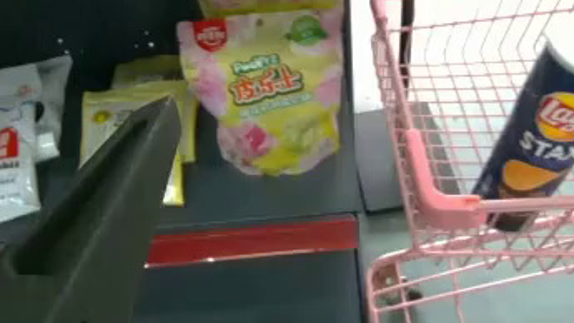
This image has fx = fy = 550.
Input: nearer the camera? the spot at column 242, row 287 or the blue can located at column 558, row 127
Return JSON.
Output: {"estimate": "blue can located at column 558, row 127"}
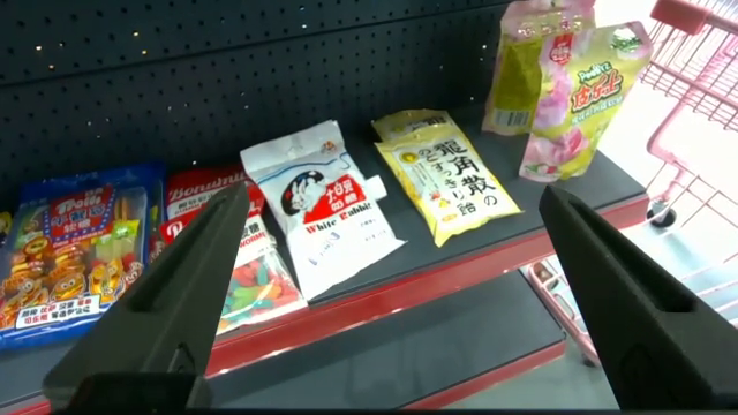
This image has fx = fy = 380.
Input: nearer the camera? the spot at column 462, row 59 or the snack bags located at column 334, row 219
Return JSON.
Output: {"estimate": "snack bags located at column 334, row 219"}
